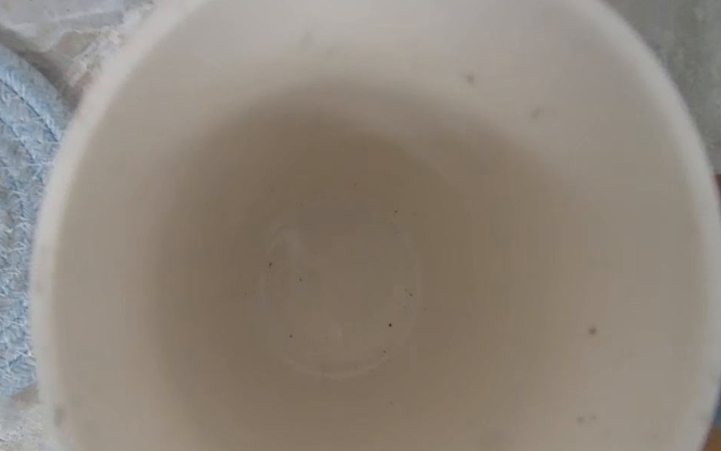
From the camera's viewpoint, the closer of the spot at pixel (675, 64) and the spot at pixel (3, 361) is the spot at pixel (3, 361).
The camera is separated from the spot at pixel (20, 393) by 0.156 m.
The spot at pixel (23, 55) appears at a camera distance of 0.163 m.
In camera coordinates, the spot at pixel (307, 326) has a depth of 0.154 m.
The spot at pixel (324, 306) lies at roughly 0.155 m from the camera.
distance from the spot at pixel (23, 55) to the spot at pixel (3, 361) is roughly 0.088 m
